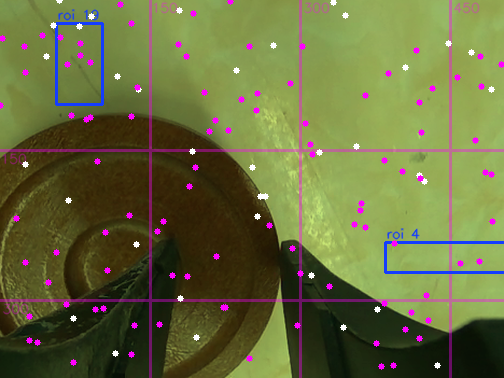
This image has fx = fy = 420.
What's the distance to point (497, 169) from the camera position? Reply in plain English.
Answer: That's 6.8 inches.
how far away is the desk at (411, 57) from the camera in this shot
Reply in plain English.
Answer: I'd say 6.2 inches.
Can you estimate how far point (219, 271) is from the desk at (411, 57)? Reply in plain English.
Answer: About 4.1 inches.
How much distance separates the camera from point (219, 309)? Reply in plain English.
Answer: Around 6.0 inches.
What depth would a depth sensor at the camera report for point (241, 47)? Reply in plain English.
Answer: Approximately 5.7 inches.
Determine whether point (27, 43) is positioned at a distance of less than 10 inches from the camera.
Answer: yep
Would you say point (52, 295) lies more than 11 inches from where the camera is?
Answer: nope
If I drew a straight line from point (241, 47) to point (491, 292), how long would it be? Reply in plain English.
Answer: Around 5.8 inches.
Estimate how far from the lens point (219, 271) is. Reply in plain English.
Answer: That's 5.9 inches.
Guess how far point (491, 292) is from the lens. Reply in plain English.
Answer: Estimated at 7.2 inches.
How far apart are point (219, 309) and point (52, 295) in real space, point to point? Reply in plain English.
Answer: They're about 2.3 inches apart.
